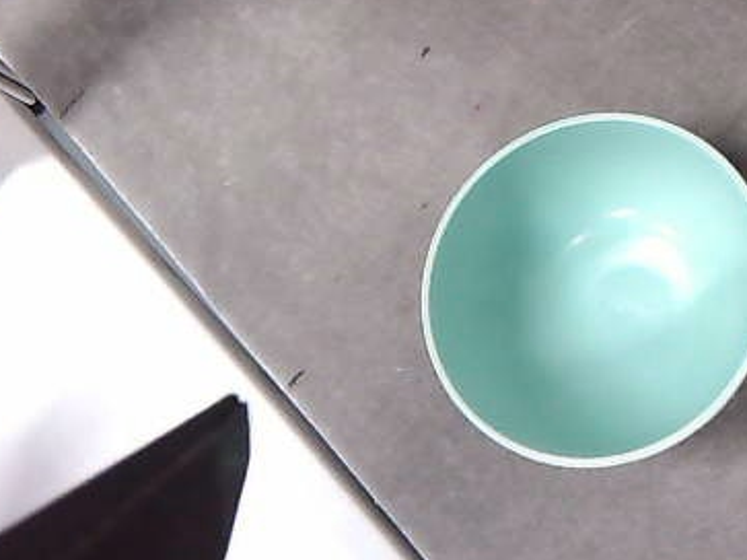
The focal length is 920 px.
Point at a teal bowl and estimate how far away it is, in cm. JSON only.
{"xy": [599, 274], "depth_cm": 36.0}
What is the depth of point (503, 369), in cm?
33.0
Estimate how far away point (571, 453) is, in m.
0.29
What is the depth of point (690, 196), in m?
0.33
